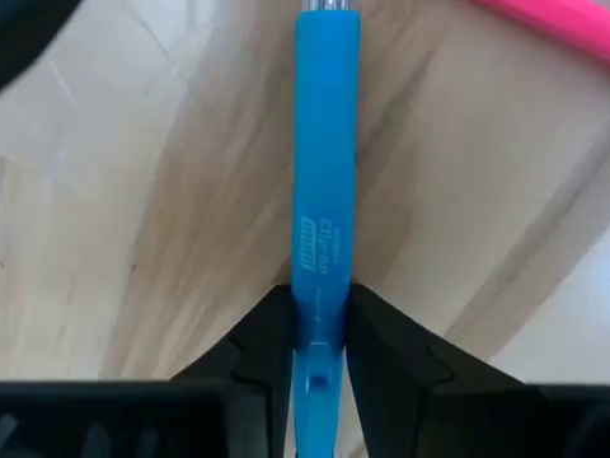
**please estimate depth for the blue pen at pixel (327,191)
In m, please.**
0.087

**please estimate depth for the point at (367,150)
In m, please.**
0.096

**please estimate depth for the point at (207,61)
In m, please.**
0.092

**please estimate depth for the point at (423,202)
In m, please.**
0.099

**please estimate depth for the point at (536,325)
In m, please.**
0.107

